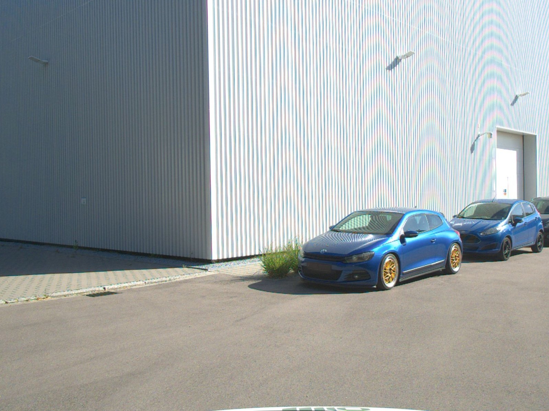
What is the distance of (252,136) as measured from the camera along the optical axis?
45.8 feet

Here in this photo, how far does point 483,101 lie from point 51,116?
56.3 feet

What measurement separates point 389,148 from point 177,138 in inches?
304

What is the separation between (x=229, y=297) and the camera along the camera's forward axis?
9.06 metres

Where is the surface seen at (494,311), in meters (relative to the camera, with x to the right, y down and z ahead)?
(3.17, 1.47, 7.88)

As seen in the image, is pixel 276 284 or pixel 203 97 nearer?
pixel 276 284

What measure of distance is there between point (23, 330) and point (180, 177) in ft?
23.5

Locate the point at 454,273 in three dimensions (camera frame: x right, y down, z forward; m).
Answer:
(3.79, 1.37, 11.55)

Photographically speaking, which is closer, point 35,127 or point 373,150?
point 373,150

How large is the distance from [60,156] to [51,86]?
2.35m

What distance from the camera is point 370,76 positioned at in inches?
691

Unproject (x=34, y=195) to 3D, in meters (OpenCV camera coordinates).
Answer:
(-8.50, -0.34, 20.00)

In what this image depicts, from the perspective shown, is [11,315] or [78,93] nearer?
[11,315]

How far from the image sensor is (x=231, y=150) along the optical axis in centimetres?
1351

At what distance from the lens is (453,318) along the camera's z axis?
24.5 feet

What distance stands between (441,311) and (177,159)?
8.09 meters

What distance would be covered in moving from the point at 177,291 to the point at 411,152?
470 inches

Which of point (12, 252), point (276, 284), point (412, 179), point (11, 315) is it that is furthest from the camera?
point (412, 179)

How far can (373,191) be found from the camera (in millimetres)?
17631

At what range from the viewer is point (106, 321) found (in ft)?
24.3

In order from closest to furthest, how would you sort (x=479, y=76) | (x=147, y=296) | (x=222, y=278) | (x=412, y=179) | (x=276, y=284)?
(x=147, y=296) → (x=276, y=284) → (x=222, y=278) → (x=412, y=179) → (x=479, y=76)

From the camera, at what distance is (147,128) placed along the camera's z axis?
14801mm

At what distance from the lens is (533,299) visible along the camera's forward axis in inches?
341
